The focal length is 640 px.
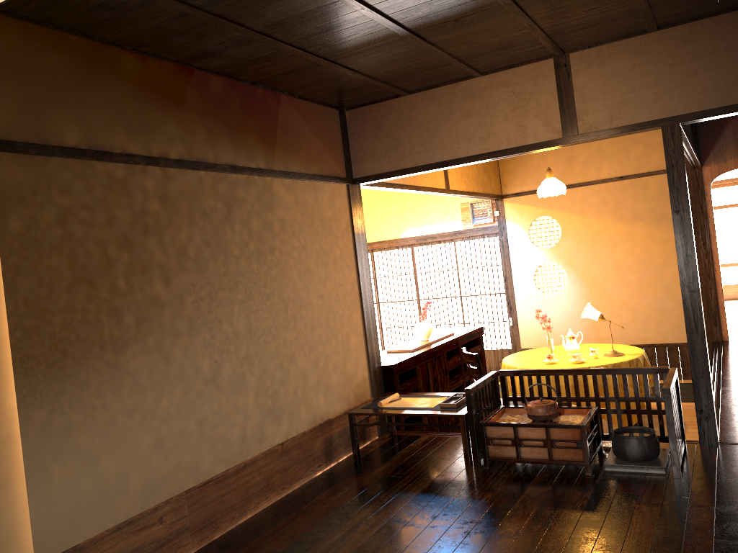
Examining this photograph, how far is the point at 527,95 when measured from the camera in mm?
4387

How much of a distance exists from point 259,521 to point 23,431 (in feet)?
4.86

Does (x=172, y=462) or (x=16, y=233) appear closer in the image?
(x=16, y=233)

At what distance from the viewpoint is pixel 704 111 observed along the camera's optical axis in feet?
12.7

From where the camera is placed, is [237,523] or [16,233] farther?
[237,523]

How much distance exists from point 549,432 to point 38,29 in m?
3.40

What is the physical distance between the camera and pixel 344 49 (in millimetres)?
3671

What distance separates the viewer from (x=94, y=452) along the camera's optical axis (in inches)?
113

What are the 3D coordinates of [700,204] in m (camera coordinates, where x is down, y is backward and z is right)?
(-0.61, -7.34, 3.81)

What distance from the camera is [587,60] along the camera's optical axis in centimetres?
419

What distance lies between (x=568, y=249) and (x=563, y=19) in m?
4.88

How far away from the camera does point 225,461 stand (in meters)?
3.56

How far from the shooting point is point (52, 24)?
9.47 ft

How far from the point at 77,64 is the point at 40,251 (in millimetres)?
919

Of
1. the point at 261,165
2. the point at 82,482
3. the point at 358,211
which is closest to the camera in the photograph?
the point at 82,482

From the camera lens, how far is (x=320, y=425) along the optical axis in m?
4.36

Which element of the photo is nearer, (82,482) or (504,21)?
(82,482)

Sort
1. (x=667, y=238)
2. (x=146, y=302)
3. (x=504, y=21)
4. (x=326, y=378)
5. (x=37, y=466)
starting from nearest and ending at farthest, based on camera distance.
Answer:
(x=37, y=466)
(x=146, y=302)
(x=504, y=21)
(x=326, y=378)
(x=667, y=238)

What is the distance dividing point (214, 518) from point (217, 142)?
2.11 metres

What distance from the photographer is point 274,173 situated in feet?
13.8

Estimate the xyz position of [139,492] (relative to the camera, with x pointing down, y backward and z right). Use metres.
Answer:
(1.12, -3.04, -1.09)

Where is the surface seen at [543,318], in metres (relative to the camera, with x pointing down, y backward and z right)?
(0.60, -6.35, 1.73)

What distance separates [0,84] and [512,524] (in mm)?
3076
